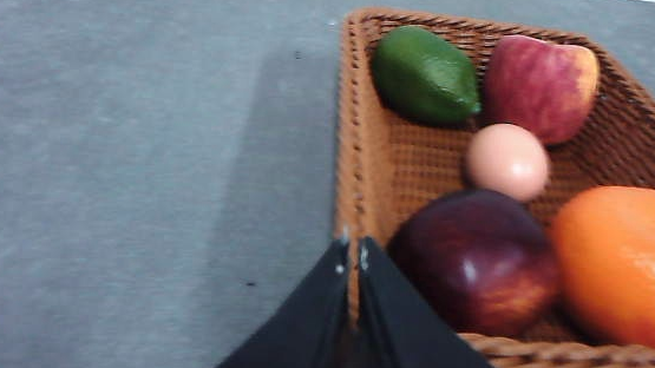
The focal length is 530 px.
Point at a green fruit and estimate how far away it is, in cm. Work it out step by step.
Position in the image: (426, 74)
Edge pixels: (374, 49), (481, 110)
Span in the image = √((481 − 374)² + (110 − 49)²) = 123 px
True span ≈ 8.3 cm
Distance from the camera = focal length × true span / span in the image = 530 × 8.3 / 123 = 35.8 cm
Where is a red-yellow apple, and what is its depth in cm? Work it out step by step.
Position in the image: (541, 87)
Edge pixels: (485, 71), (593, 105)
Span in the image = √((593 − 485)² + (105 − 71)²) = 113 px
True span ≈ 7.1 cm
Distance from the camera = focal length × true span / span in the image = 530 × 7.1 / 113 = 33.3 cm
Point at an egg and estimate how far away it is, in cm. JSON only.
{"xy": [508, 163], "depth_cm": 28.9}
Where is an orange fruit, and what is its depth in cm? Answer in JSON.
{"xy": [641, 265], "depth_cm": 20.7}
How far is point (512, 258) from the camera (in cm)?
20.0
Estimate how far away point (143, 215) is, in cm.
28.4
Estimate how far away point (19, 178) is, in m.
0.293
